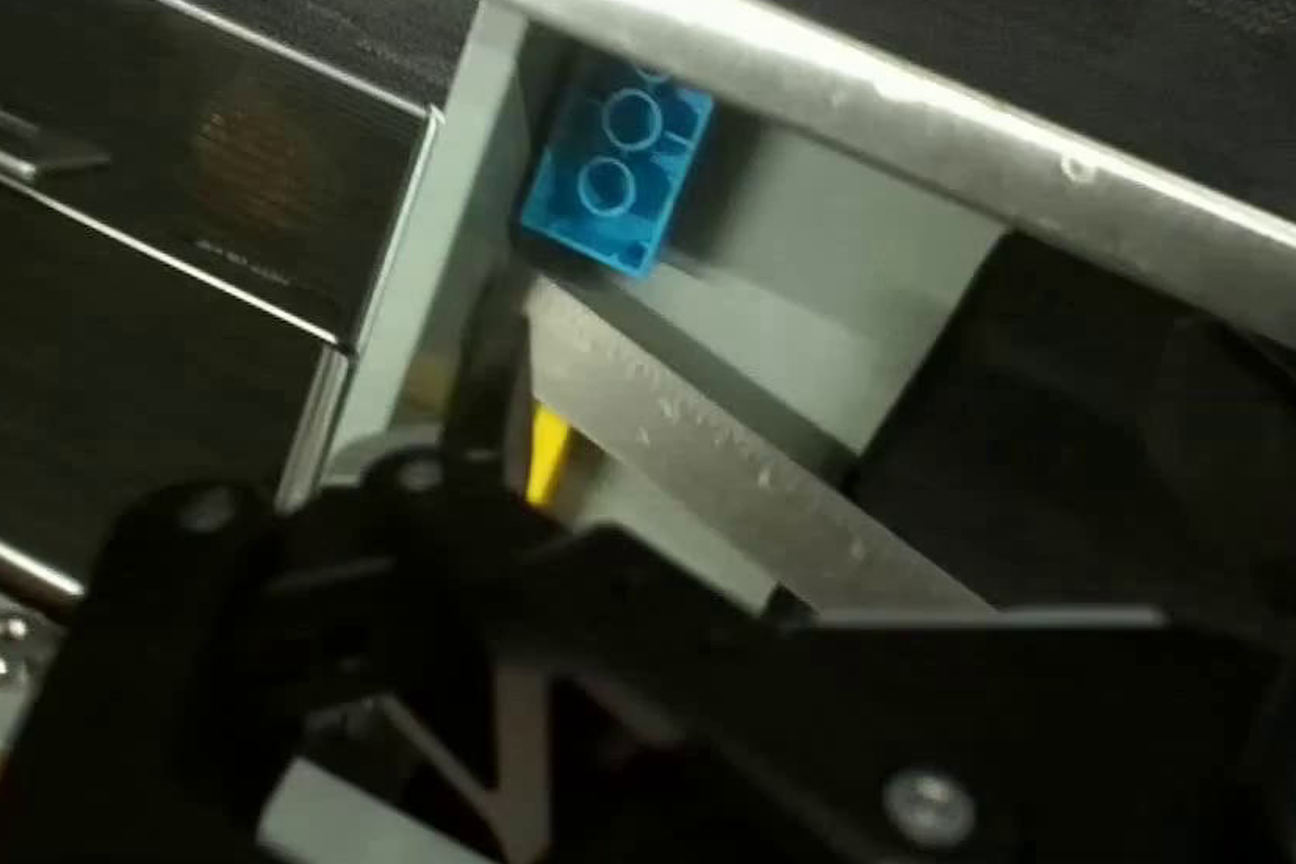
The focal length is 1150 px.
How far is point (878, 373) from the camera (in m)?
0.264
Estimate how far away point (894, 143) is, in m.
0.191
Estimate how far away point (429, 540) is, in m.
0.104
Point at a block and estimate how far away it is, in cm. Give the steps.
Pixel: (619, 162)
Endpoints: (548, 139), (681, 190)
Span in the image = √((681 - 548)² + (190 - 139)²) = 142 px
Actual span ≈ 3.1 cm
Distance = focal length × actual span / span in the image = 1150 × 3.1 / 142 = 25.1 cm
